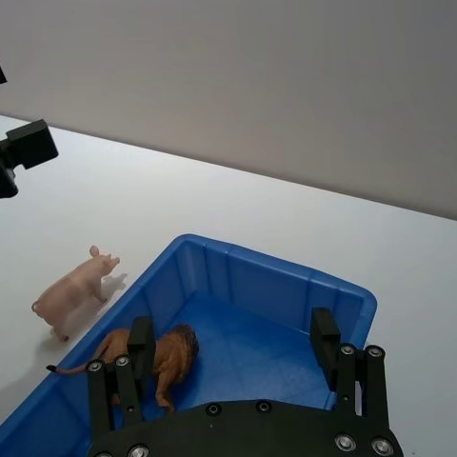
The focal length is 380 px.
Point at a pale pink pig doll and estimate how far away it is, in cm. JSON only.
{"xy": [82, 285], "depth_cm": 35.3}
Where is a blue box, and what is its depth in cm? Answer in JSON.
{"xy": [247, 300], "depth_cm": 34.9}
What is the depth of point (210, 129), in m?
0.560
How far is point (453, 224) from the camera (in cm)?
43.5
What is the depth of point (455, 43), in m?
0.353
